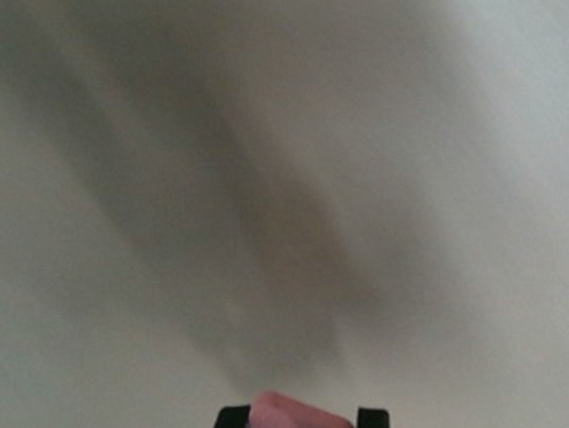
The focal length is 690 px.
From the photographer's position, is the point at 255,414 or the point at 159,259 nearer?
the point at 255,414

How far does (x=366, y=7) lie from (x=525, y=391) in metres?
0.123

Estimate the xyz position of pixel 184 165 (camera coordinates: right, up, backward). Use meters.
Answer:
(-0.027, 0.013, -0.191)

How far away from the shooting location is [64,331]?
211mm

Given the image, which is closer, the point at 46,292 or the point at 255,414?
the point at 255,414

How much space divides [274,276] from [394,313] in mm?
37

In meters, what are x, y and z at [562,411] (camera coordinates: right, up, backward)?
(0.085, -0.061, -0.203)

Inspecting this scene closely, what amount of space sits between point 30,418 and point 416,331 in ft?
0.404

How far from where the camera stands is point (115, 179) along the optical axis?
0.194 meters

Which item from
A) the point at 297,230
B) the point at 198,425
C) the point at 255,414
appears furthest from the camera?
the point at 198,425

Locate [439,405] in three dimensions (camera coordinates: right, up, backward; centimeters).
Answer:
(4.7, -5.9, -20.7)

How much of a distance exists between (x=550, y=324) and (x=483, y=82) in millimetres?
75

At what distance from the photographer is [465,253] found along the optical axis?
0.191 m

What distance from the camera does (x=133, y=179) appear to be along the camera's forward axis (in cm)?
19.4

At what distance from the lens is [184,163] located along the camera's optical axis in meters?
0.191

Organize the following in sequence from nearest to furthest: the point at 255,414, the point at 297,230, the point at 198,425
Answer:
1. the point at 255,414
2. the point at 297,230
3. the point at 198,425

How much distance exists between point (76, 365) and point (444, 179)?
123mm

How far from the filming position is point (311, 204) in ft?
0.626

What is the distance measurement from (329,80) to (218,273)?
64 millimetres

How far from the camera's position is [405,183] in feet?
0.611

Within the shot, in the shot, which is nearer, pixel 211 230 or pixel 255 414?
pixel 255 414

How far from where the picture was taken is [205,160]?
0.190m

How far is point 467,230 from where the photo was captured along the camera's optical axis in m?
0.188
